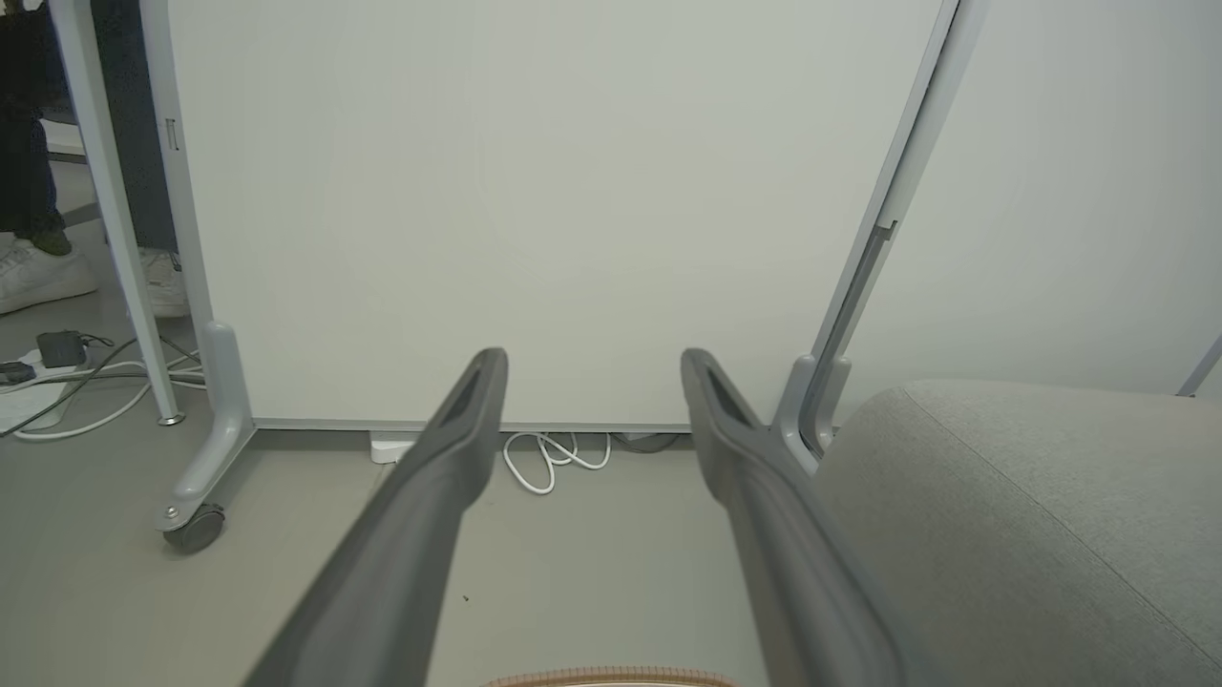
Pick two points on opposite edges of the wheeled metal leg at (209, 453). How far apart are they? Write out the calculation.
Real span ≈ 27.5 cm
Edges: (185, 549), (237, 346)
Span in the image = √((237 − 185)² + (549 − 346)²) = 210 px
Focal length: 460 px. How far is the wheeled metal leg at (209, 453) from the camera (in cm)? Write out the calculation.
Distance = focal length × real span / span in the image = 460 × 27.5 / 210 = 60.2 cm
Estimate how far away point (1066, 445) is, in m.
0.456
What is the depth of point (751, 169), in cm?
68.0
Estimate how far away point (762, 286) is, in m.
0.772
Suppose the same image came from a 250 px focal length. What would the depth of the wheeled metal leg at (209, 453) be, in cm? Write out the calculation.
Distance = focal length × real span / span in the image = 250 × 27.5 / 210 = 32.7 cm
